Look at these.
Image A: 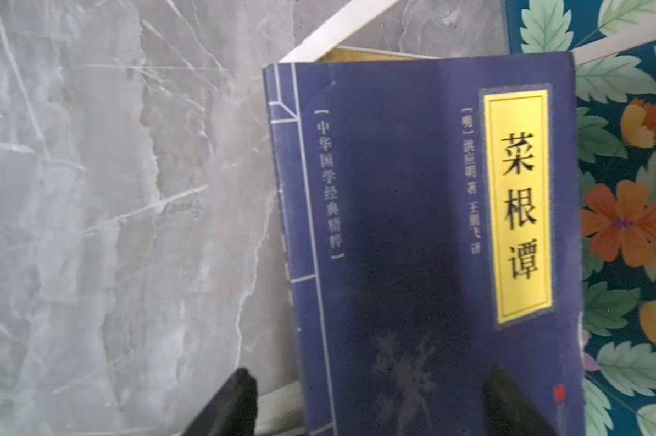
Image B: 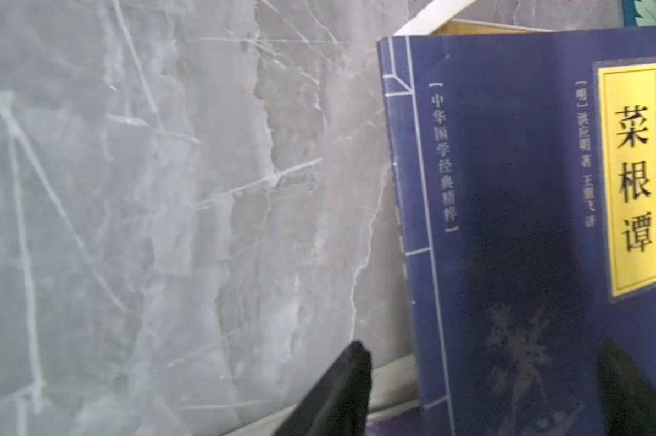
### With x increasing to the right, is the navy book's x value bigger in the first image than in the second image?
No

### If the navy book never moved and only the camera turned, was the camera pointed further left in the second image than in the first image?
Yes

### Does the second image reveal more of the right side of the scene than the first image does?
No

